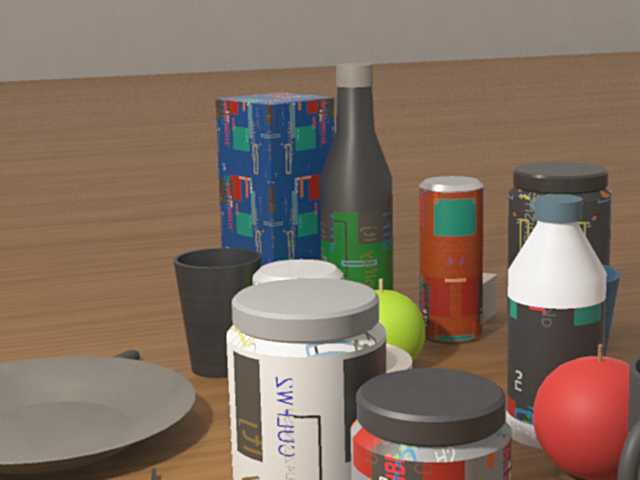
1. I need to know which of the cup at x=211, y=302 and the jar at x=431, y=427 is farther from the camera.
Of the cup at x=211, y=302 and the jar at x=431, y=427, the one with the larger depth is the cup.
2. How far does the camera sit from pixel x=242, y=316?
Pixel x=242, y=316 is at a depth of 603 mm.
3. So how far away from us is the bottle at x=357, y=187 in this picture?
From the viewpoint of this photo, the bottle at x=357, y=187 is 954 mm away.
